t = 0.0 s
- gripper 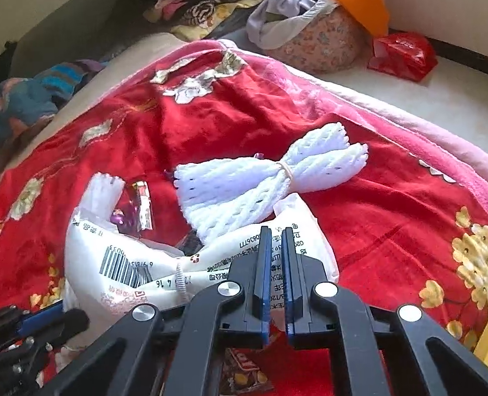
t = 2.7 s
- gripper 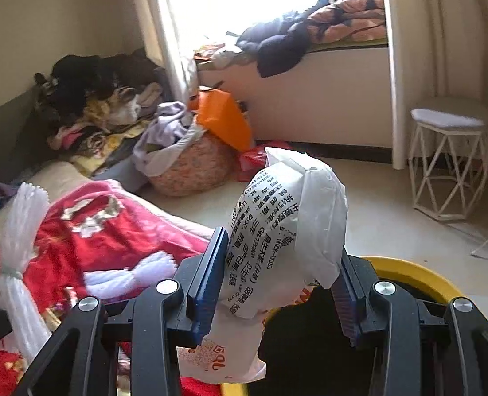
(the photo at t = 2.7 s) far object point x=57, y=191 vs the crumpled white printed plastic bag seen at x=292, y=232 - point x=57, y=191
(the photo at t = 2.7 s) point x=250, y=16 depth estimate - 181.0 cm
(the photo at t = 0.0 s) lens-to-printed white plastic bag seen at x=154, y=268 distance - 14.6 cm
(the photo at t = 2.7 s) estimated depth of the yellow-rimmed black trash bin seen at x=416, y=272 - 27.1 cm
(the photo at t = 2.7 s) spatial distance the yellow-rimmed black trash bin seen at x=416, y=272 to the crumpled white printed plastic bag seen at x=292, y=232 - 27.4 cm
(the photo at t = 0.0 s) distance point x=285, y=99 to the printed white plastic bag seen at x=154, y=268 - 23.3 cm
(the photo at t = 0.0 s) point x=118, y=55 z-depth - 144.8 cm
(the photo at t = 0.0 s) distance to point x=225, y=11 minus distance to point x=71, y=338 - 120.1 cm
